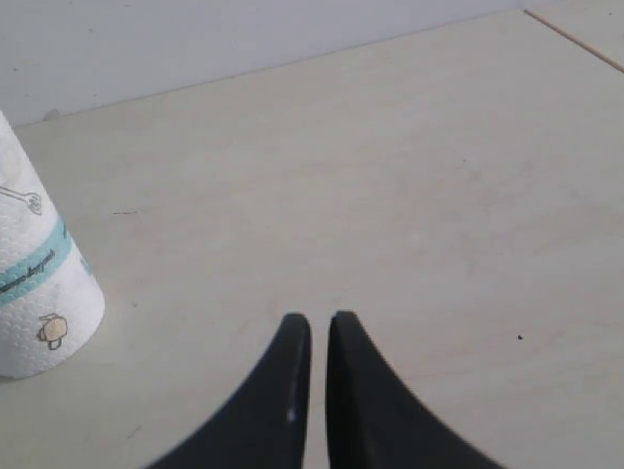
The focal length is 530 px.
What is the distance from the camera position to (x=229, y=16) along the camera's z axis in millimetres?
612

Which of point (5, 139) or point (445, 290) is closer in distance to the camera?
point (5, 139)

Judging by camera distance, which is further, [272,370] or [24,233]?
[24,233]

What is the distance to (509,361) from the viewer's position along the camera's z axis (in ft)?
0.96

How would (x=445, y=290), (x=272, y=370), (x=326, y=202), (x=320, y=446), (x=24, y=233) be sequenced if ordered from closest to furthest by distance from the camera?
(x=272, y=370) < (x=320, y=446) < (x=24, y=233) < (x=445, y=290) < (x=326, y=202)

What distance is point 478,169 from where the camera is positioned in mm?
428

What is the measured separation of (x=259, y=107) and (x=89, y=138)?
0.641ft

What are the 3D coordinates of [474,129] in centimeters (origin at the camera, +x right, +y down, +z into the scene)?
(14.7, -9.5, 47.4)

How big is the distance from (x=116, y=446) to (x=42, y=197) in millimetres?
150

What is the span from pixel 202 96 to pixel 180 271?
304 mm

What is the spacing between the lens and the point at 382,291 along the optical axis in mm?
349

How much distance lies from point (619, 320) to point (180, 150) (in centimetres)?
41.2

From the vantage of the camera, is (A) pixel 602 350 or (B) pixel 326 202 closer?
(A) pixel 602 350

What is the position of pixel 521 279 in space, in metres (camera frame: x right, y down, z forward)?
(0.132, 0.028, 0.335)

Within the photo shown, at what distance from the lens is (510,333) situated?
0.31 metres

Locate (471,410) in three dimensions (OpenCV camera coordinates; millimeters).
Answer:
(82, 90, 278)

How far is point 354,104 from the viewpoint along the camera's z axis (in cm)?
55.3

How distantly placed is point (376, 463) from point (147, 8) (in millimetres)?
628

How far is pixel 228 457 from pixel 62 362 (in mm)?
331

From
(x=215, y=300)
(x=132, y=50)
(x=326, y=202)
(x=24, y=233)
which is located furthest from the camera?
(x=132, y=50)

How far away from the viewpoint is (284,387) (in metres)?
0.09

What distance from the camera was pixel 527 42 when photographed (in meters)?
0.59

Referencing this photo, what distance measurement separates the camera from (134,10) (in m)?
0.59
